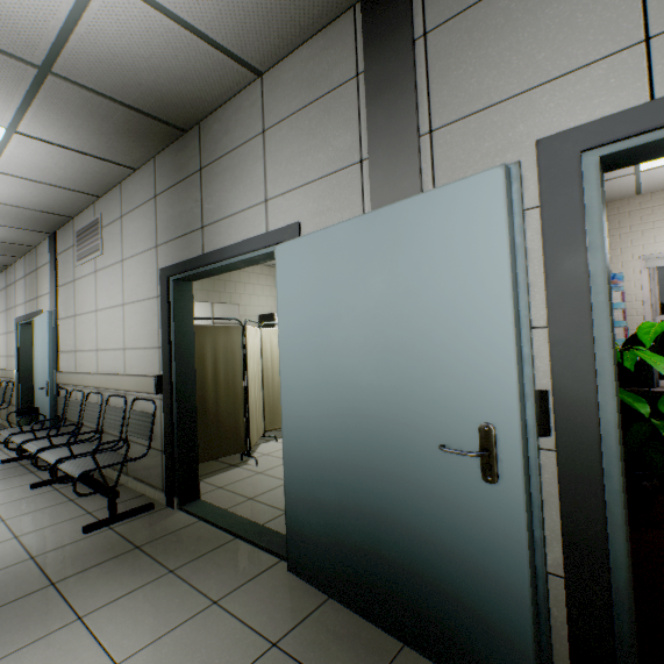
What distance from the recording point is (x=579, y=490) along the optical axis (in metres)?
1.38

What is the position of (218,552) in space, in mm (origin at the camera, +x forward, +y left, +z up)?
(2623, 787, -1531)

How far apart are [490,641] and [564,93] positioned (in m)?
2.13

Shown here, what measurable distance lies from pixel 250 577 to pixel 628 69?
3080 millimetres

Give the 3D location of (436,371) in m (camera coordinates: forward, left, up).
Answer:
(1.57, -0.45, -0.17)

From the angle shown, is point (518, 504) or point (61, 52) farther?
point (61, 52)

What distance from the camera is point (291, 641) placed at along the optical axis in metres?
1.80

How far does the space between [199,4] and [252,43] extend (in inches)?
14.1

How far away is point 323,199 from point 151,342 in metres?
2.45

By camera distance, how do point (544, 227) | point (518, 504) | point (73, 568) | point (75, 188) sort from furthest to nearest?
point (75, 188)
point (73, 568)
point (544, 227)
point (518, 504)

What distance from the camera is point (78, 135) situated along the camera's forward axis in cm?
324

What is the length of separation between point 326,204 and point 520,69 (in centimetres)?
113

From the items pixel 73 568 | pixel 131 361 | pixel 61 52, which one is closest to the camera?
pixel 61 52

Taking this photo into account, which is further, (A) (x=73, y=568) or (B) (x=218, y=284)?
(B) (x=218, y=284)

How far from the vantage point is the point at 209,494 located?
12.1ft

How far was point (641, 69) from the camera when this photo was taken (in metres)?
1.26

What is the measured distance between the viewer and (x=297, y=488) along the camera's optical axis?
88.3 inches

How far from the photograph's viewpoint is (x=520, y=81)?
4.98 ft

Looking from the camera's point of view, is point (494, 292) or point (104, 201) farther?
point (104, 201)

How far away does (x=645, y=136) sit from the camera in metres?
1.26

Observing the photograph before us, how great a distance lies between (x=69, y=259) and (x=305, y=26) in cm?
484

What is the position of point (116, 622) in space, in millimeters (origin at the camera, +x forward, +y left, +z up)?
(2010, 1130, -1529)

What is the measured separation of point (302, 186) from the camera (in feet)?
7.70
